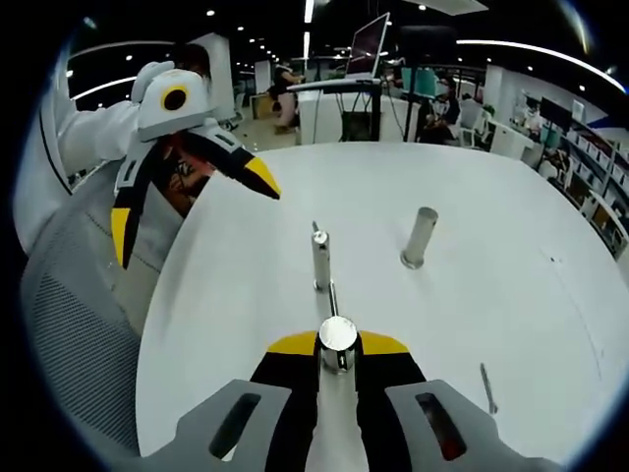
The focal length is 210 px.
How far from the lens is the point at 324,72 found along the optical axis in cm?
358.0

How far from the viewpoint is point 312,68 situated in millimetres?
3517

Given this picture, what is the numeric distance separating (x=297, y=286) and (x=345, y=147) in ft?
1.317

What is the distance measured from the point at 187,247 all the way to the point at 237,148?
0.153m

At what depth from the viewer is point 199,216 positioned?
291mm

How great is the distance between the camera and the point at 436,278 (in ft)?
0.638

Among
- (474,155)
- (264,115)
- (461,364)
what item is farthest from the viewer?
(264,115)

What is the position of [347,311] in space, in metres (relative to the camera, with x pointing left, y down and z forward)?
(-0.018, 0.062, 0.175)

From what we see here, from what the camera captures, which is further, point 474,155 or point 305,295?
point 474,155

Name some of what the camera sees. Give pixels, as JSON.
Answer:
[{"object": "spare cotter pin", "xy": [486, 385]}]

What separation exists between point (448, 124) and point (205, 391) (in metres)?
2.561

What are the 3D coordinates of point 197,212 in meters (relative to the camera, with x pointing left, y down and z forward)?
(0.218, -0.047, 0.299)

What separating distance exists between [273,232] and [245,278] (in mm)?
74

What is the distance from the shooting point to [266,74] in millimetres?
3702

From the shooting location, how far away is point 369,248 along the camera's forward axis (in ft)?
0.757

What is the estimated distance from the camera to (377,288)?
0.191m

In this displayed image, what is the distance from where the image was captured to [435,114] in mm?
1783

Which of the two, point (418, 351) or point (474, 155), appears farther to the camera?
point (474, 155)
